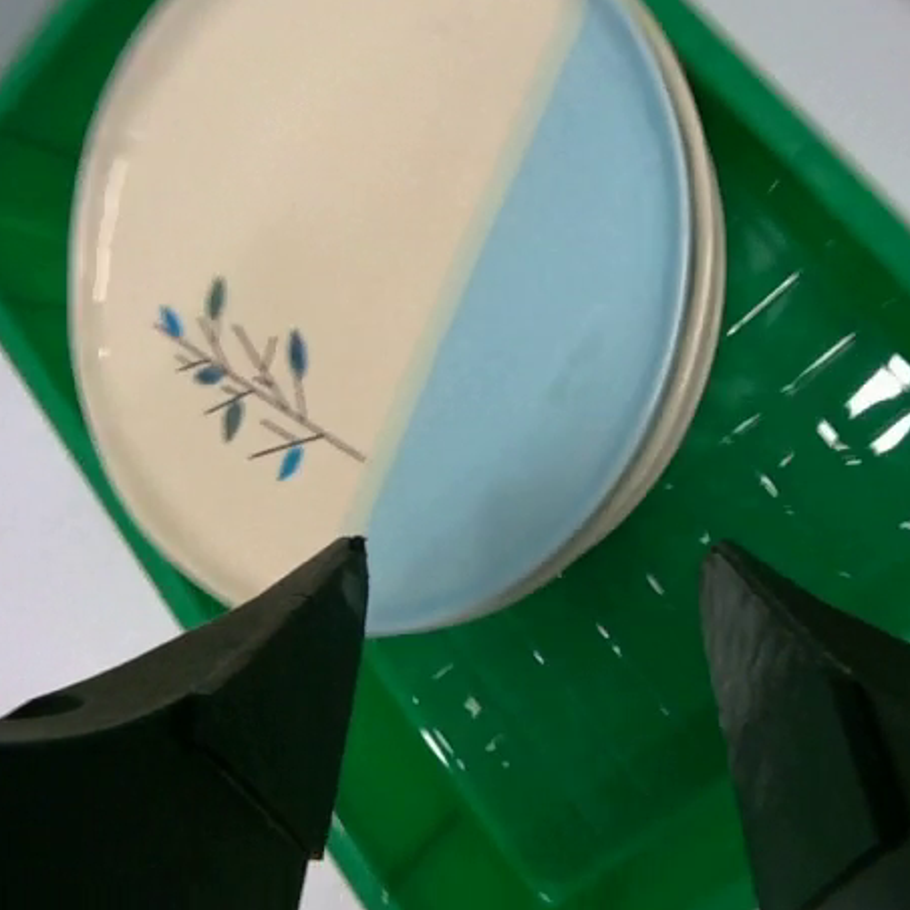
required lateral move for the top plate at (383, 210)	Left.
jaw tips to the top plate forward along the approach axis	13.8 cm.
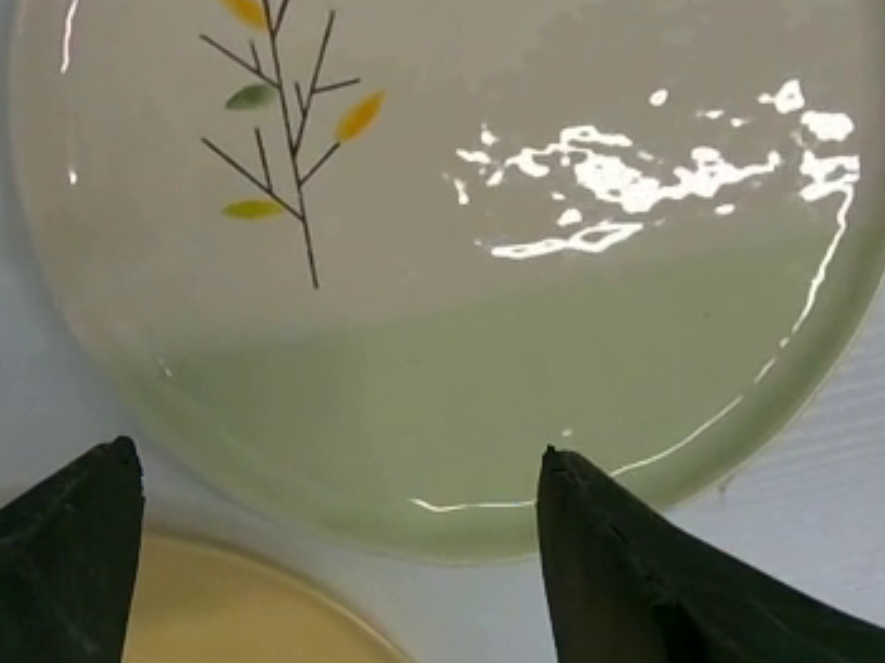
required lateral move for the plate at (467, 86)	Right.
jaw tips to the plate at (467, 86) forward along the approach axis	11.1 cm.
